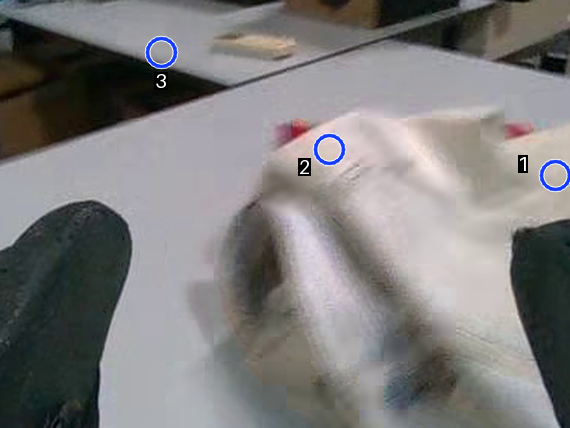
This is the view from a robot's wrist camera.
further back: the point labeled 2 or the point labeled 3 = the point labeled 3
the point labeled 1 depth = 37.8 cm
